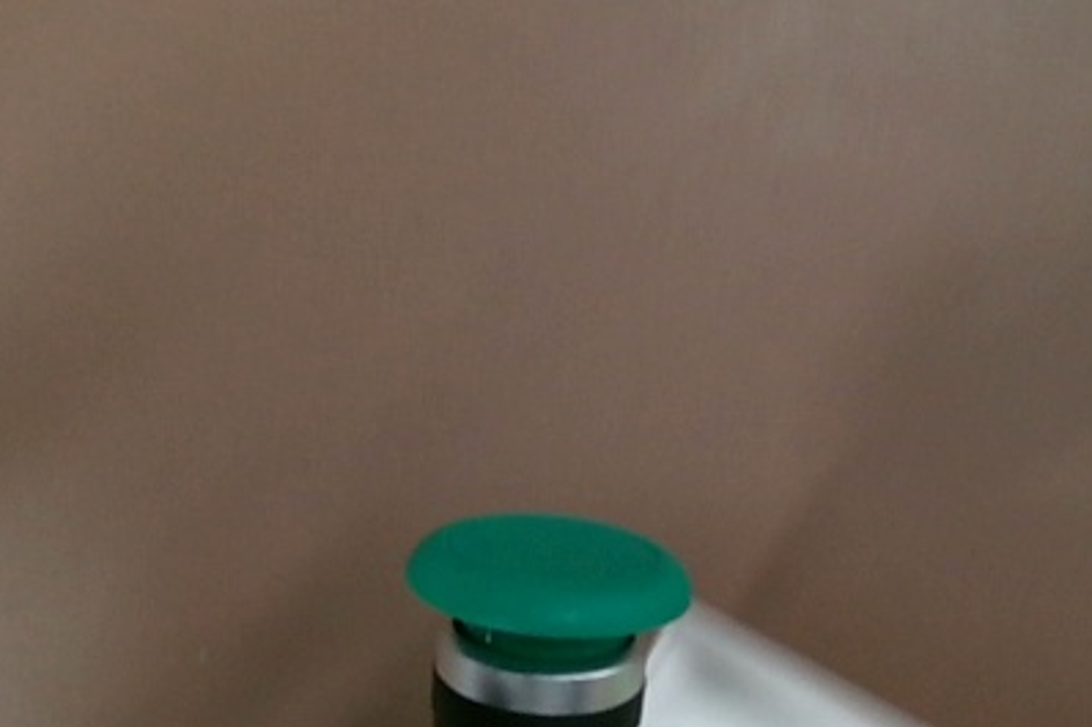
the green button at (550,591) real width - 3.7 cm.
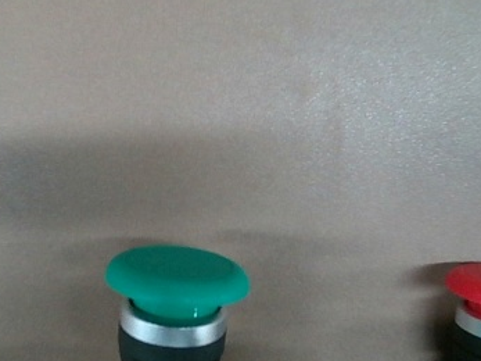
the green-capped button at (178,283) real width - 3.7 cm.
